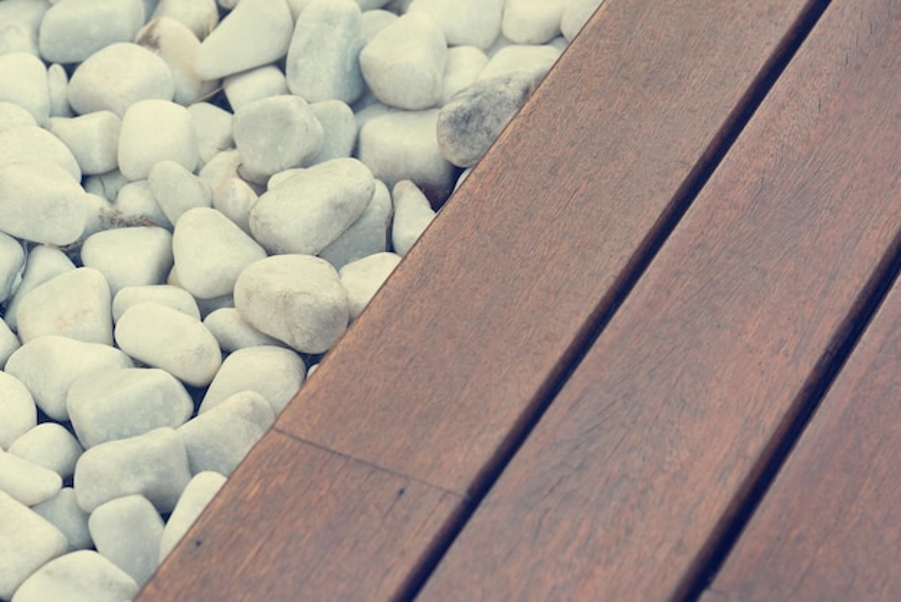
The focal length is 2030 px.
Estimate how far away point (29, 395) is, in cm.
79.8
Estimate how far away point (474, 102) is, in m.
0.855
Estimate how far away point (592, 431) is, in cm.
68.1
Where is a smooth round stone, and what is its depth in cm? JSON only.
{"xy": [313, 206], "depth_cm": 83.3}
